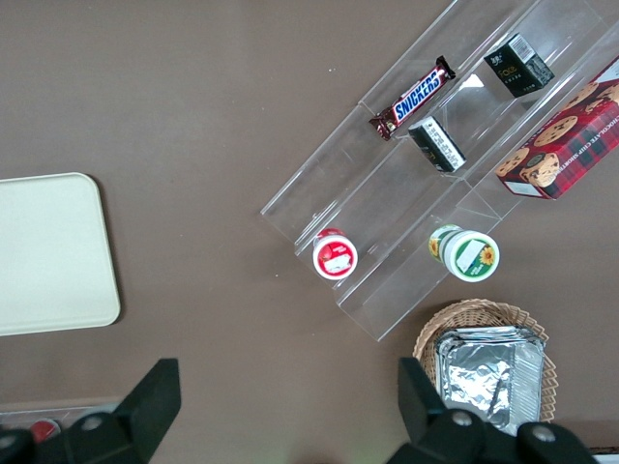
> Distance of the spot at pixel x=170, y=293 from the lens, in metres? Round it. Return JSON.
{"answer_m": 0.65}
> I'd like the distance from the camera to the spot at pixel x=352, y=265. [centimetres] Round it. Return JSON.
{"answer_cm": 44}
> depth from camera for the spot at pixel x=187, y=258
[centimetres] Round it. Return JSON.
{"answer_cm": 64}
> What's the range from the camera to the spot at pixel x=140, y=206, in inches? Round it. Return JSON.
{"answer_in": 25}
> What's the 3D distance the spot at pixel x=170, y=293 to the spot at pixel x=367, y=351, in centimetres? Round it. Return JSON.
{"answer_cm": 35}
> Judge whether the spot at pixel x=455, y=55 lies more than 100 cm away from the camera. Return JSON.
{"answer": false}
